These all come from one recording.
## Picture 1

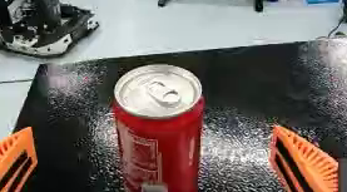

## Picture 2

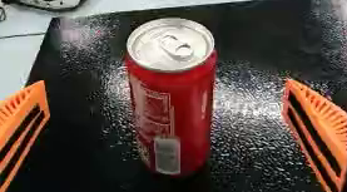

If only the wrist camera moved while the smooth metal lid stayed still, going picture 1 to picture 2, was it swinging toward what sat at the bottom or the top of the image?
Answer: the bottom
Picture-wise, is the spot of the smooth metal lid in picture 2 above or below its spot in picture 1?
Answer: above
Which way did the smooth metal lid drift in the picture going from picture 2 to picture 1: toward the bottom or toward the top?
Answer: toward the bottom
